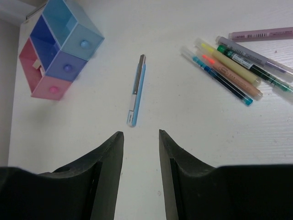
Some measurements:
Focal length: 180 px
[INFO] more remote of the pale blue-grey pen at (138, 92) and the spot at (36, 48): the spot at (36, 48)
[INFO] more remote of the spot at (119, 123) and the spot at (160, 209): the spot at (119, 123)
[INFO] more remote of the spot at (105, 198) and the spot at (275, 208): the spot at (105, 198)
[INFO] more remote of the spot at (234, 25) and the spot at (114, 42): the spot at (114, 42)
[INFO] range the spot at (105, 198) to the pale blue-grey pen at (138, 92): 281mm
